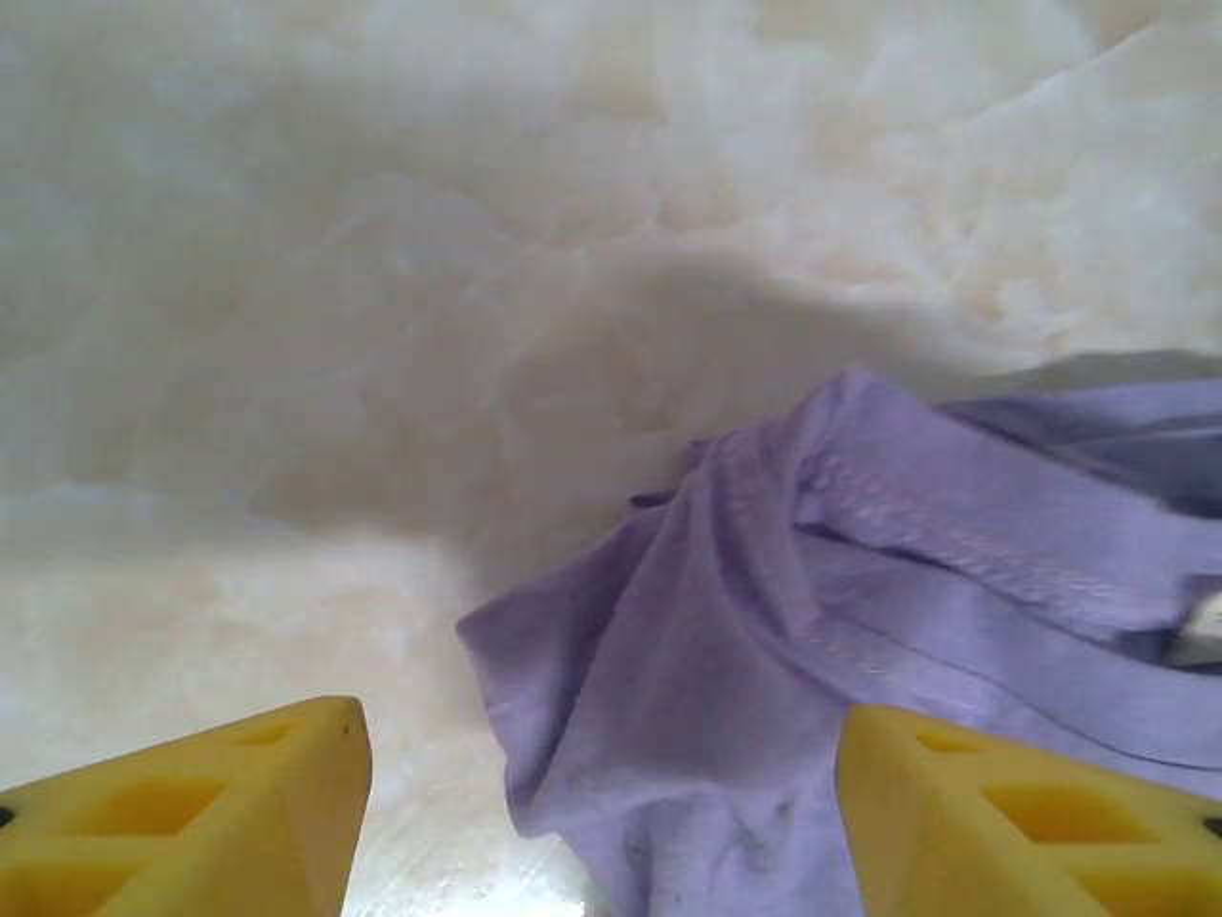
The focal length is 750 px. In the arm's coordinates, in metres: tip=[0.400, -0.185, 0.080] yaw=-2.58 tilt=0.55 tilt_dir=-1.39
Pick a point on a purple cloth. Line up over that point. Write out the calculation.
Purple cloth: at (974, 564)
Where the gripper would land: (551, 667)
Offset right in the image ~ 0.076 m
Offset up in the image ~ 0.018 m
Image right, in the arm's axes = (cos(yaw), sin(yaw)) = (cos(-2.58), sin(-2.58)) = (-0.846, -0.533)
Image up, in the arm's axes = (-sin(yaw), cos(yaw)) = (0.533, -0.846)
Move = offset right * image right + offset up * image up = 0.076 * (-0.846, -0.533) + 0.018 * (0.533, -0.846) = (-0.055, -0.056) m
New position = tip + move = (0.400, -0.185) + (-0.055, -0.056) = (0.345, -0.241) m
Length of the move = sqrt((-0.055)**2 + (-0.056)**2) = 0.078 m
Lined up already (within 0.02 m)? 0.078 >= 0.02, so no
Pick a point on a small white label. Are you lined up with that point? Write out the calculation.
Small white label: at (1198, 644)
Where the gripper would land: (551, 667)
Offset right in the image ~ 0.119 m
Offset up in the image ~ 0.003 m
Image right, in the arm's axes = (cos(yaw), sin(yaw)) = (cos(-2.58), sin(-2.58)) = (-0.846, -0.533)
Image up, in the arm's axes = (-sin(yaw), cos(yaw)) = (0.533, -0.846)
Move = offset right * image right + offset up * image up = 0.119 * (-0.846, -0.533) + 0.003 * (0.533, -0.846) = (-0.099, -0.066) m
New position = tip + move = (0.400, -0.185) + (-0.099, -0.066) = (0.301, -0.251) m
Length of the move = sqrt((-0.099)**2 + (-0.066)**2) = 0.119 m
Lined up (within 0.02 m)? 0.119 >= 0.02, so no
